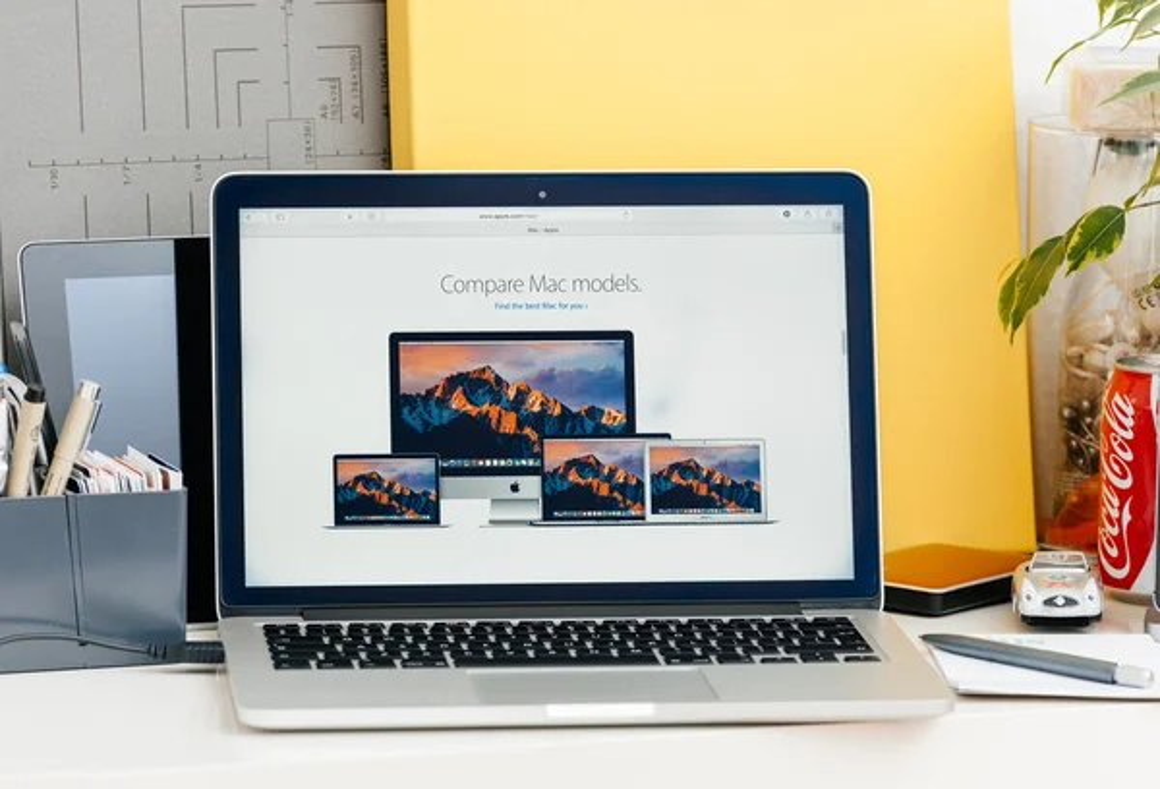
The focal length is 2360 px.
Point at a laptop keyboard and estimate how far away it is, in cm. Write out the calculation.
Location: (565, 641)
Edges: (269, 646), (867, 646)
Size in pixels = 867 - 269 = 598 px
True size ≈ 26.6 cm
Distance = focal length · true size / size in pixels = 2360 · 26.6 / 598 = 105.0 cm
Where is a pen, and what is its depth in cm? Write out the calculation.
Location: (1043, 660)
Edges: (923, 639), (1151, 679)
Size in pixels = √((1151 - 923)² + (679 - 639)²) = 231 px
True size ≈ 10.1 cm
Distance = focal length · true size / size in pixels = 2360 · 10.1 / 231 = 103.2 cm
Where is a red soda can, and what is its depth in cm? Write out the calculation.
Location: (1130, 478)
Edges: (1128, 600), (1133, 356)
Size in pixels = √((1133 - 1128)² + (600 - 356)²) = 244 px
True size ≈ 11.8 cm
Distance = focal length · true size / size in pixels = 2360 · 11.8 / 244 = 114.1 cm
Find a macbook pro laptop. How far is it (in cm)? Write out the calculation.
Location: (519, 376)
Edges: (217, 405), (878, 497)
Size in pixels = √((878 - 217)² + (497 - 405)²) = 667 px
True size ≈ 31.5 cm
Distance = focal length · true size / size in pixels = 2360 · 31.5 / 667 = 111.5 cm
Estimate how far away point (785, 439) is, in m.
1.121
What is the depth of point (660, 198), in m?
1.125
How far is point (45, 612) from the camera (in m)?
1.043
